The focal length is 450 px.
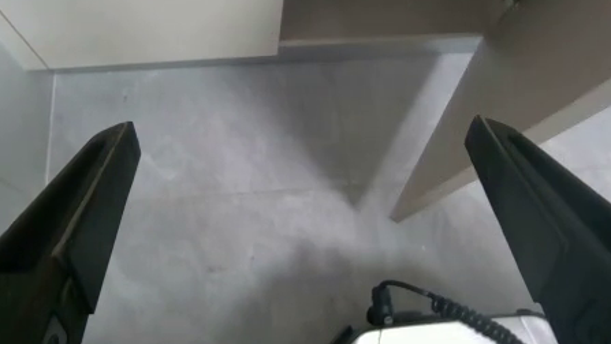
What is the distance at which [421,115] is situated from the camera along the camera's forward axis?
88.7cm

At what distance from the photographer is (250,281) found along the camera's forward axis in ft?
2.481

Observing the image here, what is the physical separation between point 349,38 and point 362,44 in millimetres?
36

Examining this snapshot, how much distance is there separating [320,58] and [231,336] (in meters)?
0.530

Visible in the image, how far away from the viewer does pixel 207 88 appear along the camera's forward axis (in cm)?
83.5

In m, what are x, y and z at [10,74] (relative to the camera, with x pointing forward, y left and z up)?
(0.638, 0.450, 0.148)

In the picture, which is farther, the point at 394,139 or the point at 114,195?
the point at 394,139

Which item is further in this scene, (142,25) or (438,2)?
(438,2)

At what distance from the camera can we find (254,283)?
29.79 inches

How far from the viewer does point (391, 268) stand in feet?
2.622

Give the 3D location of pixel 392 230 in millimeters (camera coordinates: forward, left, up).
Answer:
(818, -153, -103)

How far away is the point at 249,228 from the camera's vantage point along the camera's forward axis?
2.560ft

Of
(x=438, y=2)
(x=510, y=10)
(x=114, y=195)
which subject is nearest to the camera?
(x=114, y=195)

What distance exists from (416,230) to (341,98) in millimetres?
282

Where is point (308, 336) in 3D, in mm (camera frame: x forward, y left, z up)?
(748, -2, -270)

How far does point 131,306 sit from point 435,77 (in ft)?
2.319

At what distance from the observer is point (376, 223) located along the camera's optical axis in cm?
81.6

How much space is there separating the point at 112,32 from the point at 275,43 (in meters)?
0.252

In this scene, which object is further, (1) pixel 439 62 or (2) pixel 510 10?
(1) pixel 439 62

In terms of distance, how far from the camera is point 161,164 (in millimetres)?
787

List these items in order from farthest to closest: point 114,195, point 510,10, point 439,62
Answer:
point 439,62 → point 510,10 → point 114,195

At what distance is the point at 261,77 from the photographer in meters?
0.857

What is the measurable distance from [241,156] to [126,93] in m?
0.245
